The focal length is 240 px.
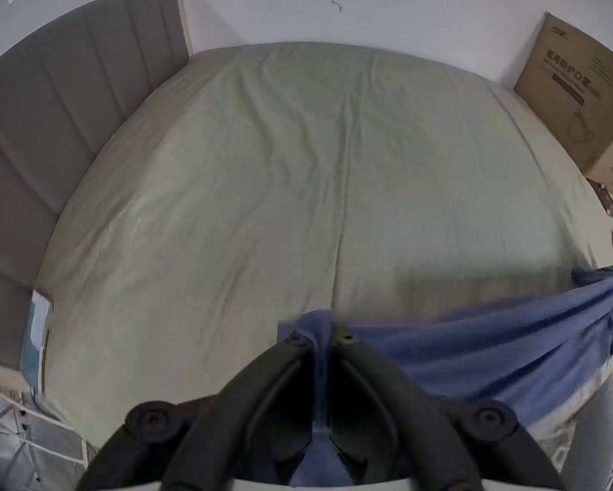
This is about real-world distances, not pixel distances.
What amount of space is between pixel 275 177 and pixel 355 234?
0.454 feet

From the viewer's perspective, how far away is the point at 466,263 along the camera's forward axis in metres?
0.260

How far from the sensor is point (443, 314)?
232 mm

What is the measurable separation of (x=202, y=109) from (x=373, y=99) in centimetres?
37.5

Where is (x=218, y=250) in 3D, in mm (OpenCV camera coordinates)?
(-104, 6, 269)

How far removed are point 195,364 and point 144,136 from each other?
451 millimetres

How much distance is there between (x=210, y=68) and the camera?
21.60 inches

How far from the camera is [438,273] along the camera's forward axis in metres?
0.255

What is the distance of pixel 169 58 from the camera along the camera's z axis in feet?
1.763

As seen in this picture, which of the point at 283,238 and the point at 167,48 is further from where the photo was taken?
the point at 167,48

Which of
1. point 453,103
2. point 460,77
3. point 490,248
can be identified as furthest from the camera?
point 460,77

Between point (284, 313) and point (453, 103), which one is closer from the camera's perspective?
point (284, 313)

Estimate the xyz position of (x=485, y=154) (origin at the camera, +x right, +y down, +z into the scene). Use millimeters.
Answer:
(368, -183, 367)

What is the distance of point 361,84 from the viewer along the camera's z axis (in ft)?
1.556

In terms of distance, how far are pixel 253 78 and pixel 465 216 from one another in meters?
0.567

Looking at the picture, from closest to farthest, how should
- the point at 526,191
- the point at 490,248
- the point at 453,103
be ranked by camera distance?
the point at 490,248 → the point at 526,191 → the point at 453,103

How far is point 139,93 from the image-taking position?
46.2cm

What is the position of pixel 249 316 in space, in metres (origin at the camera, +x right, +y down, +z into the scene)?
(-0.059, 0.074, 0.235)

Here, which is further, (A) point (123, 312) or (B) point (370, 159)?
(B) point (370, 159)

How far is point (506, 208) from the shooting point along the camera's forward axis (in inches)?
11.93

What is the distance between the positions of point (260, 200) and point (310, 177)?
77 millimetres

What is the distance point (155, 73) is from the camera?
497mm

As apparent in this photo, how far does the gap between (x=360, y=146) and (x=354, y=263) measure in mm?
209
